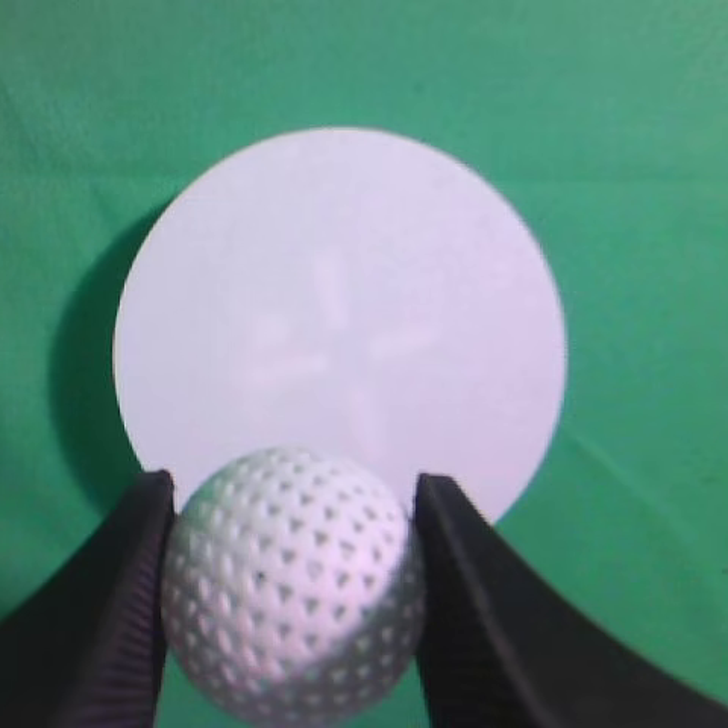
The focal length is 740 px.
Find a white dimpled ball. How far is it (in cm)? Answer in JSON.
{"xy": [293, 564], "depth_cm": 9.8}
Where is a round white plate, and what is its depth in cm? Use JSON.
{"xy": [340, 294], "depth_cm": 20.1}
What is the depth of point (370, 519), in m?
0.103
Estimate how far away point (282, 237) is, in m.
0.200
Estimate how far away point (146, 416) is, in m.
0.195
